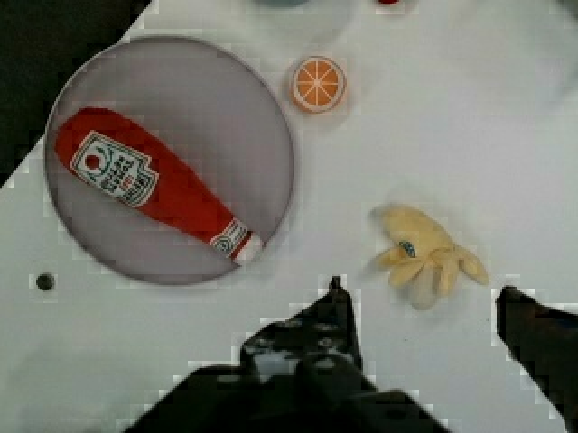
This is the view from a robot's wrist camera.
Looking at this photo, is the spot at pixel 546,264 or the spot at pixel 8,152 farther from where the picture was taken?
the spot at pixel 8,152
Looking at this photo, is the spot at pixel 83,20 or the spot at pixel 38,215 farther from where the picture was taken?
the spot at pixel 83,20
What's the distance to the spot at pixel 78,282 from the camera position?
57.6 cm
